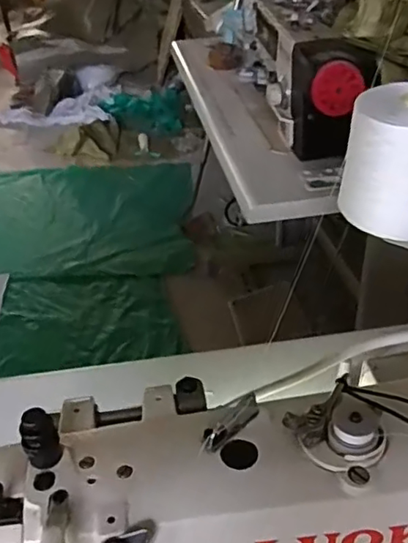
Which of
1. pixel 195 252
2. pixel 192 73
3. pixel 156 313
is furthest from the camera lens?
pixel 195 252

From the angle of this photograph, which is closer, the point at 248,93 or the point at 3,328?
the point at 248,93

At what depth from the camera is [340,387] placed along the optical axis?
1.125 feet

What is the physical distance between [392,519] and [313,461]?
0.05 metres

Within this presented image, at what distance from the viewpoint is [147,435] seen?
333 mm

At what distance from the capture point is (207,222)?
2475mm

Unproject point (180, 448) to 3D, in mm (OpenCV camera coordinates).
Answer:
(-13, 101, 324)

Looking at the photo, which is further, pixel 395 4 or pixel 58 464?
pixel 395 4

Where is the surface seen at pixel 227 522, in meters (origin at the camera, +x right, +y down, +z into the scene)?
(0.012, 0.134, 0.299)

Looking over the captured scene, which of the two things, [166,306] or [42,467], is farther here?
[166,306]

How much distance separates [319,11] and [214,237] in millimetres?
947

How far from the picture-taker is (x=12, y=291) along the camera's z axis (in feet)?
7.17

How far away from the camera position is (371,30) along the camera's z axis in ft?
3.70

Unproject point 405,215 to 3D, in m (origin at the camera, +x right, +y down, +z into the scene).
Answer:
(0.255, -0.070, 0.723)

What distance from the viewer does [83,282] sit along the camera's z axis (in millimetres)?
2199

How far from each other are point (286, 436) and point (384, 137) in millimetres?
463

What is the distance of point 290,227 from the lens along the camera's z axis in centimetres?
216.9

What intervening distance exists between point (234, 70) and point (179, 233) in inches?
32.48

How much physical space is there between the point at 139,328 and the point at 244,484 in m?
1.67

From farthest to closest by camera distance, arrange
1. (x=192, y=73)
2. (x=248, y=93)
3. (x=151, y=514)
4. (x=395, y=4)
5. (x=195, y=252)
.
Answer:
(x=195, y=252), (x=192, y=73), (x=248, y=93), (x=395, y=4), (x=151, y=514)

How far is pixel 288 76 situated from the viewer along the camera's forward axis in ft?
3.97

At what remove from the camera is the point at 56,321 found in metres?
1.93

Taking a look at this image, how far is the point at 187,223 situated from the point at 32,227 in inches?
27.22
